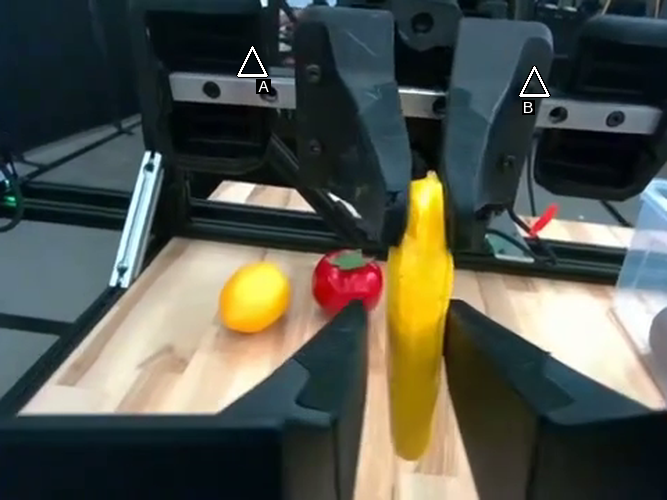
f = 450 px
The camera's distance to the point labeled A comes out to 161 millimetres.
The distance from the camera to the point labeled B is 131 millimetres.
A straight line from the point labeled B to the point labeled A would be 95 millimetres long.
